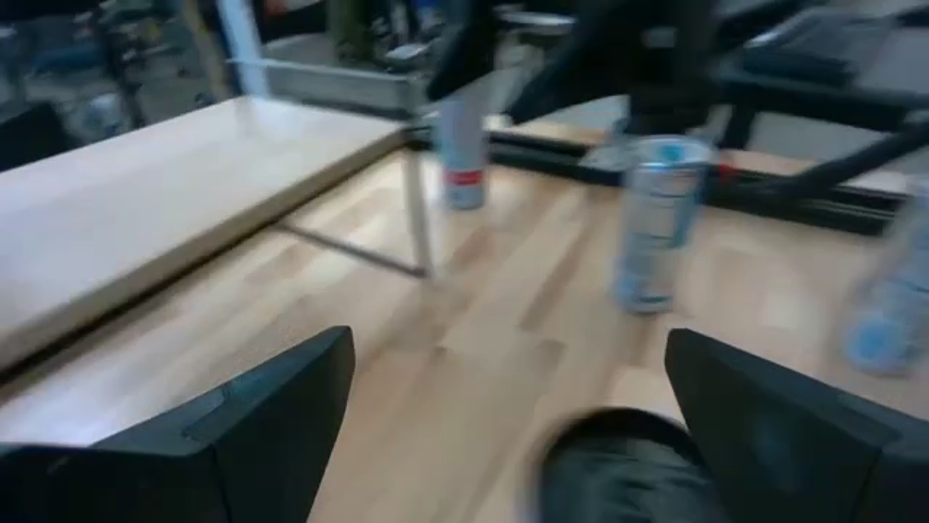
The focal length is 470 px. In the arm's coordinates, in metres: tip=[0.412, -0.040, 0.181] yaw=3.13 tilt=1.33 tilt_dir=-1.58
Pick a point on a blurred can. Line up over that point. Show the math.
Blurred can: pixel (887, 297)
Going straight down, the gripper lands: below the image
Error right in the image ≈ 0.263 m
Error up in the image ≈ 0.162 m
Image right, in the arm's axes = (cos(yaw), sin(yaw)) = (cos(3.13), sin(3.13)) = (-1.000, 0.012)
Image up, in the arm's axes = (-sin(yaw), cos(yaw)) = (-0.012, -1.000)
Move = error right × image right + error up × image up = 0.263 × (-1.000, 0.012) + 0.162 × (-0.012, -1.000) = (-0.265, -0.159) m
Target = tip + move = (0.412, -0.040) + (-0.265, -0.159) = (0.147, -0.199) m
Distance to move = √((-0.265)² + (-0.159)²) = 0.309 m
Lined up to begin with (within 0.02 m)? 0.309 ≥ 0.02, so no
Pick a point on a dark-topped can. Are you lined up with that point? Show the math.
Dark-topped can: pixel (617, 464)
Going straight down, the gripper lands: below the image
Error right in the image ≈ 0.079 m
Error up in the image ≈ 0.087 m
Image right, in the arm's axes = (cos(yaw), sin(yaw)) = (cos(3.13), sin(3.13)) = (-1.000, 0.012)
Image up, in the arm's axes = (-sin(yaw), cos(yaw)) = (-0.012, -1.000)
Move = error right × image right + error up × image up = 0.079 × (-1.000, 0.012) + 0.087 × (-0.012, -1.000) = (-0.080, -0.086) m
Target = tip + move = (0.412, -0.040) + (-0.080, -0.086) = (0.332, -0.126) m
Distance to move = √((-0.080)² + (-0.086)²) = 0.117 m
Lined up (within 0.02 m)? 0.117 ≥ 0.02, so no
